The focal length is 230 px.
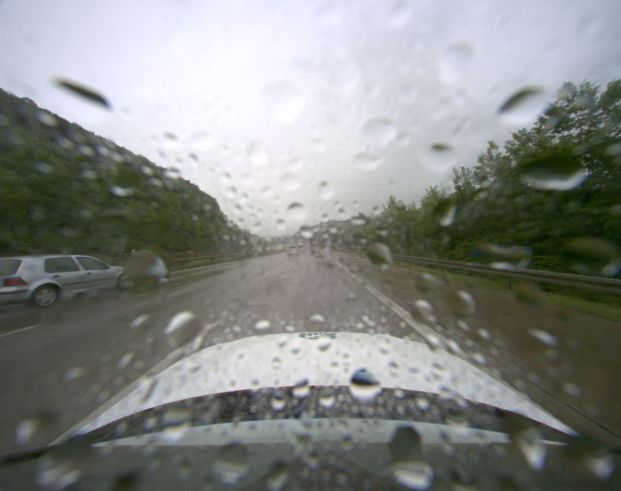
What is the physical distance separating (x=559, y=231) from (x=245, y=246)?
122 feet

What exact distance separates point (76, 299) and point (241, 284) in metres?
4.88

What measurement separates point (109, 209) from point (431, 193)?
55429mm

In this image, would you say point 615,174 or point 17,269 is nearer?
point 17,269

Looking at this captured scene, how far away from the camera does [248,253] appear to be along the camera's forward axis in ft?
127

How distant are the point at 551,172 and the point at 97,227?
185 feet

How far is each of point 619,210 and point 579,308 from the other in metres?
6.27

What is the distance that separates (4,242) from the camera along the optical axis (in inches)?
1046

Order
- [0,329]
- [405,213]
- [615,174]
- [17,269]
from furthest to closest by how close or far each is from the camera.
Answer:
[405,213], [615,174], [17,269], [0,329]

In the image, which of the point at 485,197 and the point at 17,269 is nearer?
the point at 17,269

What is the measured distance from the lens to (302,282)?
989cm

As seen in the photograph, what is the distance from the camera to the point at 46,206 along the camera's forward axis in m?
33.9

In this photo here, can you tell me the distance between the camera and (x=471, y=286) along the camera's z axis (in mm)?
8377

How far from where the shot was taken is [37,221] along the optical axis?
102 ft

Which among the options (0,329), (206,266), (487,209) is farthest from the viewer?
(206,266)

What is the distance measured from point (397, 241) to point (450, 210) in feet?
32.0

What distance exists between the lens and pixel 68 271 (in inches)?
271

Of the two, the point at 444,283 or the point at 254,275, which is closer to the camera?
the point at 444,283

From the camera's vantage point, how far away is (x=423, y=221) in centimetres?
2203

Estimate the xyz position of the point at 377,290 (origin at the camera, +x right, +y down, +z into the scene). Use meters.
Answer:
(2.11, 1.54, 7.84)

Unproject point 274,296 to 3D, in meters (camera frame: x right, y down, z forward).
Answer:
(-1.24, 1.60, 7.16)

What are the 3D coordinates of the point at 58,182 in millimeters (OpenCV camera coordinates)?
(-36552, -8605, 33071)

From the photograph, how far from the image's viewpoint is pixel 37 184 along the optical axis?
102 feet
